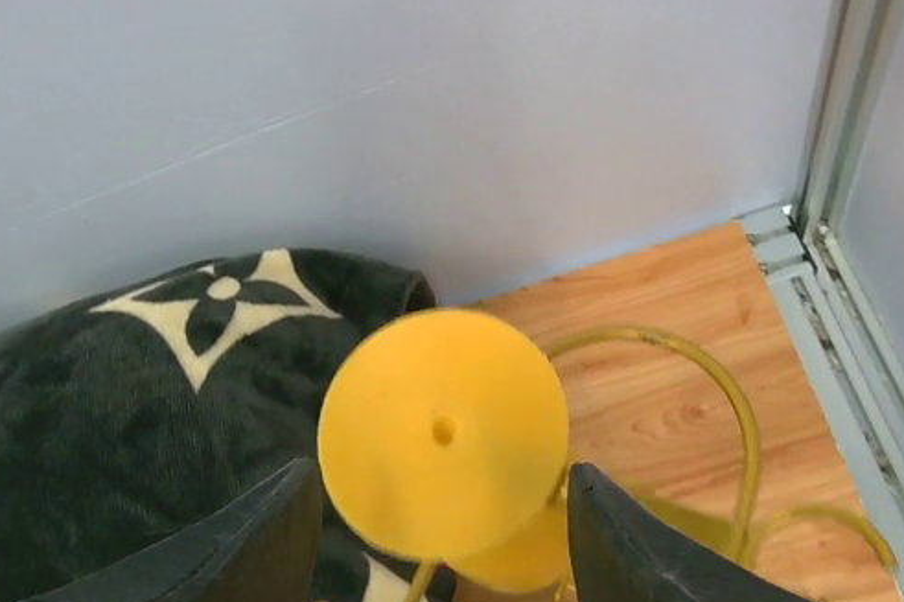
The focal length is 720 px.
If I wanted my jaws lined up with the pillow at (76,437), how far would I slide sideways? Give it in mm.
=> Left: 205 mm
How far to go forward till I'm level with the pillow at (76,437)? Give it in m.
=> 0.144 m
